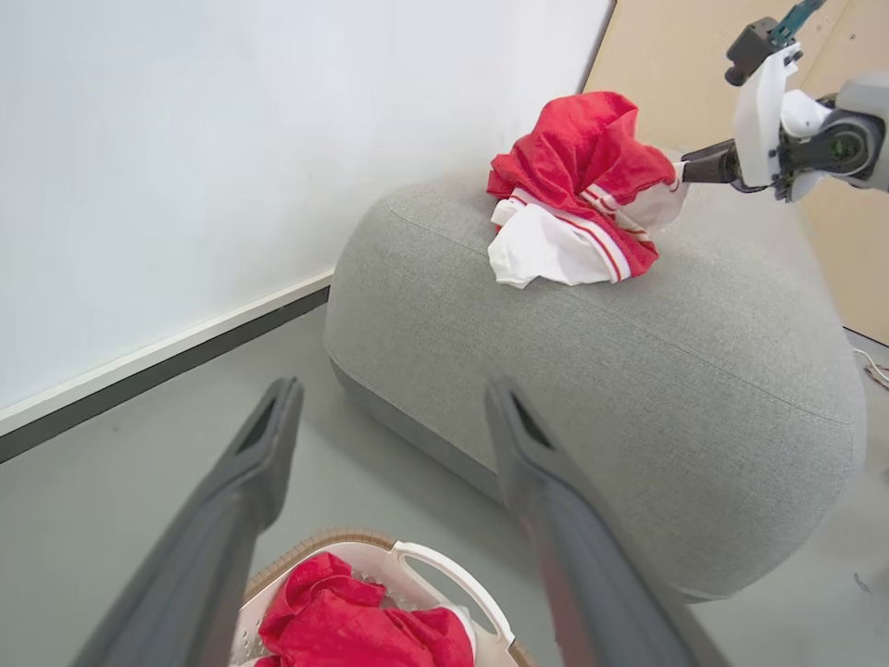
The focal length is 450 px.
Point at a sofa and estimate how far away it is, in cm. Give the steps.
Position in the image: (623, 371)
Edges: (366, 214), (863, 459)
Span in the image = √((863 − 366)² + (459 − 214)²) = 554 px
Physical span ≈ 51.2 cm
Depth = focal length × physical span / span in the image = 450 × 51.2 / 554 = 41.6 cm
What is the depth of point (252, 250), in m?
0.685
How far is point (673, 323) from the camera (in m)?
0.397
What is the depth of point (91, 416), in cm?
58.9
